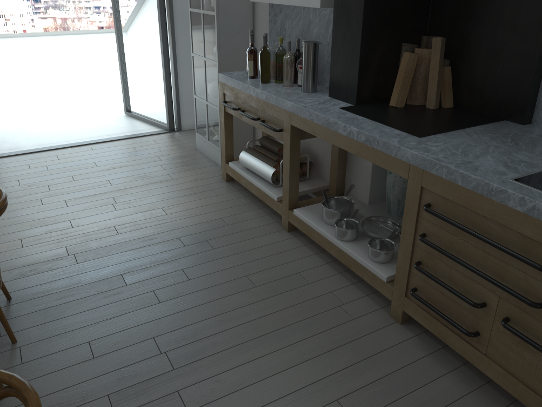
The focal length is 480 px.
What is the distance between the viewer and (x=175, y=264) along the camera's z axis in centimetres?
311

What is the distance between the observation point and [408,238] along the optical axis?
2.40 metres

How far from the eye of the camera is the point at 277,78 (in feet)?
11.8

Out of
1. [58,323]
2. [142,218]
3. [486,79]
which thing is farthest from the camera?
[142,218]

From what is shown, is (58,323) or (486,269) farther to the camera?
(58,323)

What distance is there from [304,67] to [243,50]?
4.08 ft

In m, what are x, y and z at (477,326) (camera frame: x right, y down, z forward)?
(0.92, 0.54, 2.16)

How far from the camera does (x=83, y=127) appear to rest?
19.1 ft

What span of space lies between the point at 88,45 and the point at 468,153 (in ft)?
26.0

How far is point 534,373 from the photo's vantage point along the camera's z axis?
1951 mm

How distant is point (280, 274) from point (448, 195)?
1.26 m

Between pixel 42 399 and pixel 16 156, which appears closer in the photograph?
pixel 42 399

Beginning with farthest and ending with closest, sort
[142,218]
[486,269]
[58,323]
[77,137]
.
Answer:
[77,137], [142,218], [58,323], [486,269]

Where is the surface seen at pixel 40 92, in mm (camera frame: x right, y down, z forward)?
(-3641, -1744, 7489)

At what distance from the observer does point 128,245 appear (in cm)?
332

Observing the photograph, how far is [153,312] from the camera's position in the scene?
8.81ft

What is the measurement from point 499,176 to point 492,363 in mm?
819

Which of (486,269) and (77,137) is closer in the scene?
(486,269)

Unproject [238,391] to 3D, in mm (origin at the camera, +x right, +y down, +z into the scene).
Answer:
(-149, 845, 2192)

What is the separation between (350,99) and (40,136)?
400cm

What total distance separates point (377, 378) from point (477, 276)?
66 cm

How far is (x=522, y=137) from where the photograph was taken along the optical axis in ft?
8.06

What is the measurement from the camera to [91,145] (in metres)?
5.21
